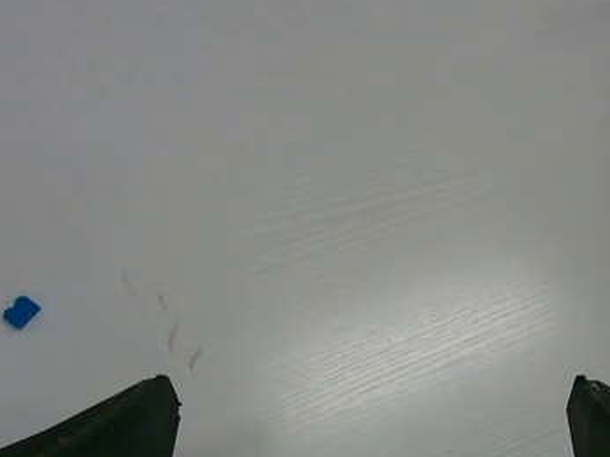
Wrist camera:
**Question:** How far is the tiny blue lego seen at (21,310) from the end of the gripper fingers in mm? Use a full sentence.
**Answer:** Right now, the tiny blue lego seen at (21,310) is 284 mm from the gripper tips.

